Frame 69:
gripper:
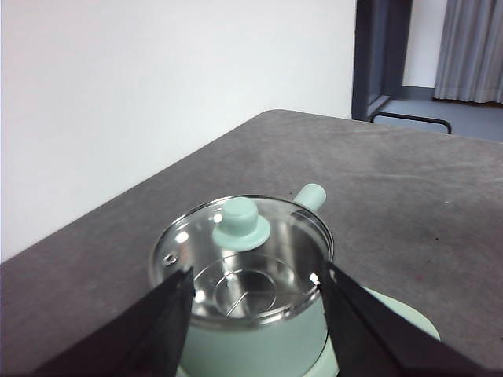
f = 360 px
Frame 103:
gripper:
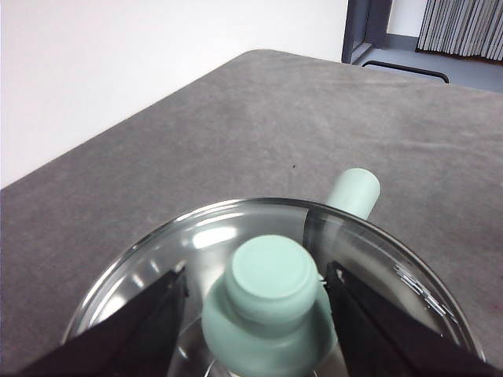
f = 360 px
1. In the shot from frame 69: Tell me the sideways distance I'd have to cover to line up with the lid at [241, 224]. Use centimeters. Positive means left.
+1.4
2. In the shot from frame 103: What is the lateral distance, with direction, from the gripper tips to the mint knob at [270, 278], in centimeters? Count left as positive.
-0.3
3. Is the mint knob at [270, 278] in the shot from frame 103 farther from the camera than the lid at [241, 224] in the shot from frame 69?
no
